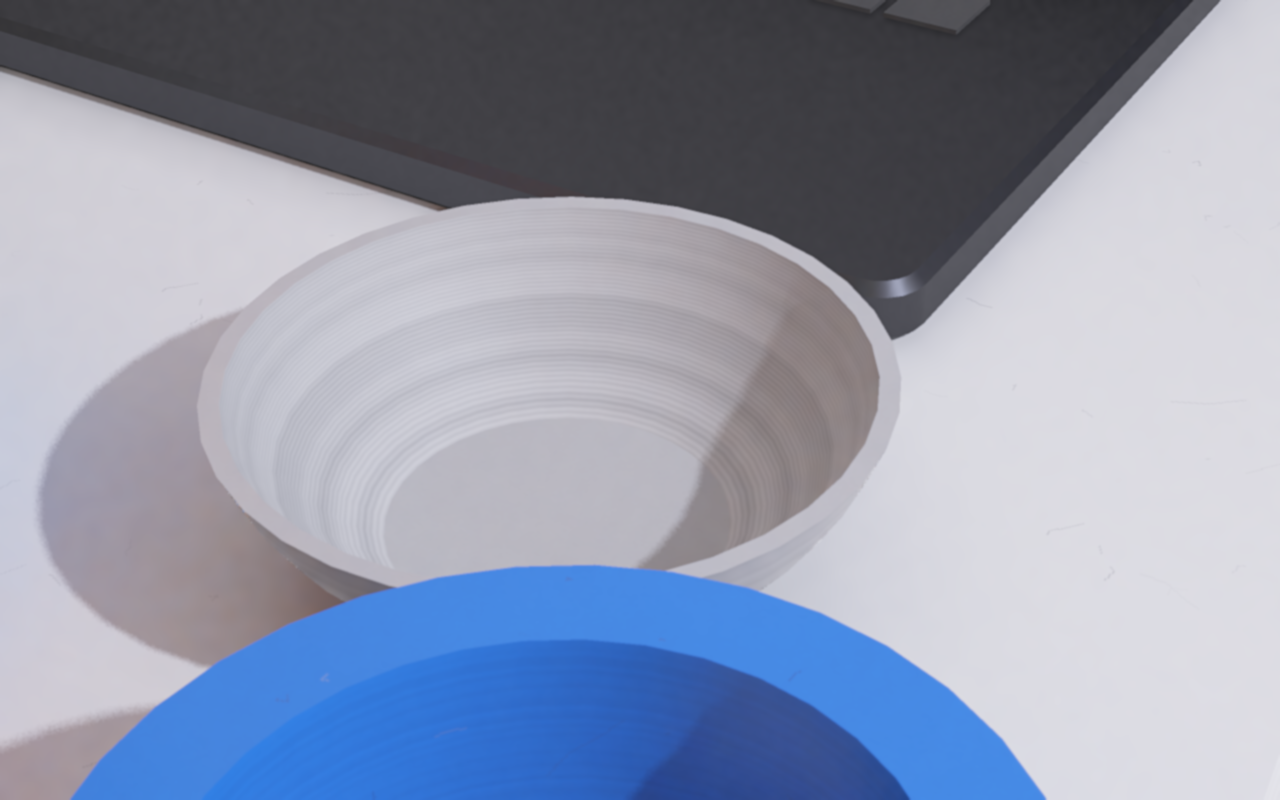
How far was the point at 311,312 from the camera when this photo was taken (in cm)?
33.1

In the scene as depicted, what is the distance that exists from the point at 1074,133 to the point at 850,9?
2.37 inches

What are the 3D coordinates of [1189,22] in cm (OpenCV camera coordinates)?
(11.3, -7.8, 45.2)

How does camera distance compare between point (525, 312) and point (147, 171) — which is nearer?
point (525, 312)

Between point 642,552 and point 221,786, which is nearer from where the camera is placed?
point 221,786

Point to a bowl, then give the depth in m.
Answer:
[550, 398], 0.346 m

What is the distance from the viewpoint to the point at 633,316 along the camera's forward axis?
1.137 feet

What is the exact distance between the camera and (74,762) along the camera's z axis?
0.951 ft

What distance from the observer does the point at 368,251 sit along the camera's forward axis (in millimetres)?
338

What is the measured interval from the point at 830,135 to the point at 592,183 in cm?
4.6

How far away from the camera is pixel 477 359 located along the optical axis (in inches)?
13.61

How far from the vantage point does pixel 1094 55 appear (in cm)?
42.6

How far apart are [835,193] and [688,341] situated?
0.183 feet

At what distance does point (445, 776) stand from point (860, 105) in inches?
7.96

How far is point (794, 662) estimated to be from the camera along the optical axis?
0.764 ft

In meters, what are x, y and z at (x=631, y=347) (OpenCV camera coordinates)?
(-0.001, -0.008, 0.346)

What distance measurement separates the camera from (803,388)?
0.327 m

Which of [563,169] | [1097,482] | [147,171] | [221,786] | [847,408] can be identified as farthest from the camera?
[147,171]
